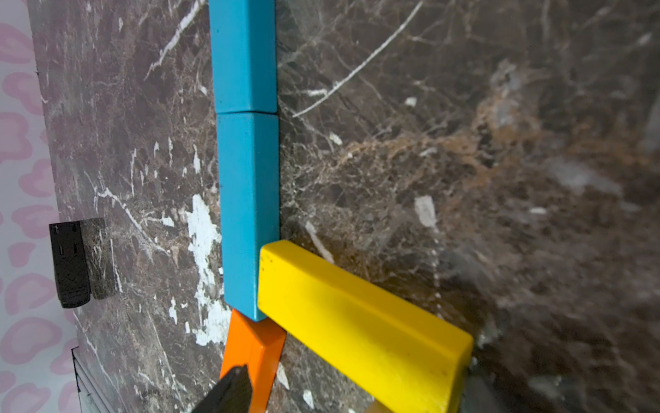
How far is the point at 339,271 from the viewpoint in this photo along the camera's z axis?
0.121 m

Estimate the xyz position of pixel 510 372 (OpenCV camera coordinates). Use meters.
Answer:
(0.054, 0.046, 0.088)

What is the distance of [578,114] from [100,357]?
1.907ft

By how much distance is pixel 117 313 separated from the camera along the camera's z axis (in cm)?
37.2

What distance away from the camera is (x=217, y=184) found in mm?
187

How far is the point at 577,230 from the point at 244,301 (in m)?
0.136

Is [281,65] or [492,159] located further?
[281,65]

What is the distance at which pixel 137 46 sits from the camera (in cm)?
23.9

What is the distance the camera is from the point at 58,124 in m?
0.447

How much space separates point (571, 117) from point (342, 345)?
95mm

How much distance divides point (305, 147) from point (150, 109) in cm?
16.4

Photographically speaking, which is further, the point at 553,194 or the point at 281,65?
the point at 281,65

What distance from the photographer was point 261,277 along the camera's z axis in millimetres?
140

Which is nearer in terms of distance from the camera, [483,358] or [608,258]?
[608,258]

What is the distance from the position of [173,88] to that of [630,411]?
0.252 meters

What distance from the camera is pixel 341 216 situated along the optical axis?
0.125 metres

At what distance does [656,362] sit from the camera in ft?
0.214

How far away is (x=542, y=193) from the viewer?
77 millimetres

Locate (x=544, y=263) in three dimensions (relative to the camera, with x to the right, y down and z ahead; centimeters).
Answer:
(5.8, 1.4, 7.8)

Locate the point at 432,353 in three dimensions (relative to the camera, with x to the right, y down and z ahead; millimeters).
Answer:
(30, 40, 88)

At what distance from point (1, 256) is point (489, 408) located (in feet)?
2.299

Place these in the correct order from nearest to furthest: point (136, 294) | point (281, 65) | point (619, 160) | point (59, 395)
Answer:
point (619, 160) → point (281, 65) → point (136, 294) → point (59, 395)

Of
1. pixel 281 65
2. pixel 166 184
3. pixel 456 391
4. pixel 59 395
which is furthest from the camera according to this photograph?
pixel 59 395
